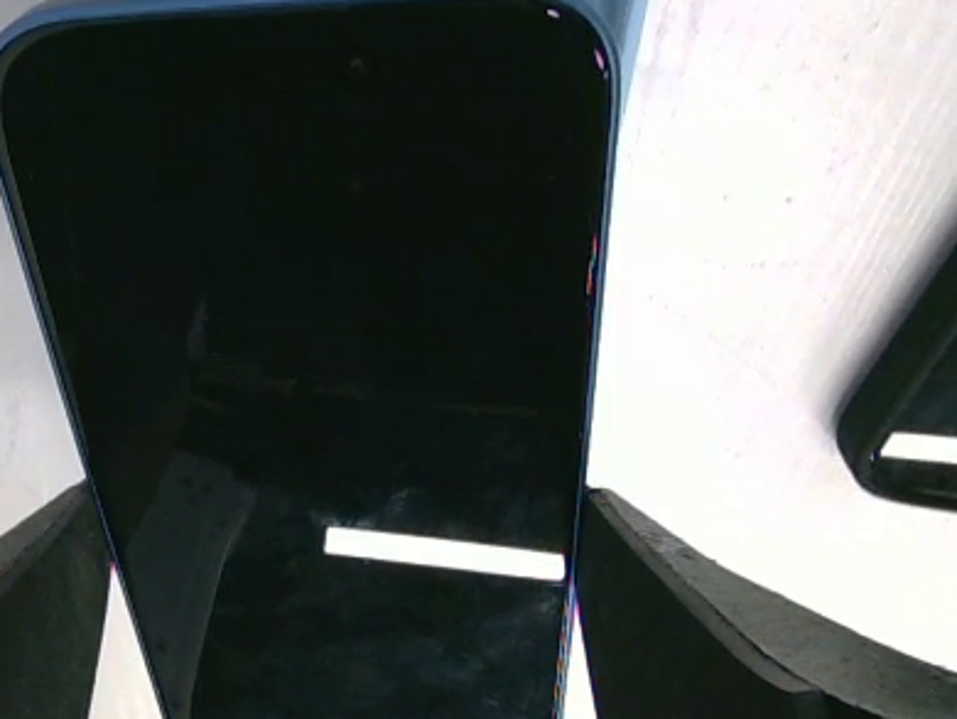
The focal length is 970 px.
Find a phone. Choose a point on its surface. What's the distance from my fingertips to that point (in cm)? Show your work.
Where the fingertips would meet: pixel (347, 506), depth ≈ 14.9 cm
Phone: pixel (310, 202), depth ≈ 11.1 cm
Forward = object depth − fingertip depth = 11.1 − 14.9 = -3.8 cm
Right of the fingertips ≈ -0.4 cm
Down from the fingertips ≈ -3.9 cm
Total distance = √(forward² + right² + down²) = √((-3.8)² + (-0.4)² + (-3.9)²) = 5.5 cm
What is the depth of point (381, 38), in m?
0.10
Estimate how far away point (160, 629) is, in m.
0.15
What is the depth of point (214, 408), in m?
0.13
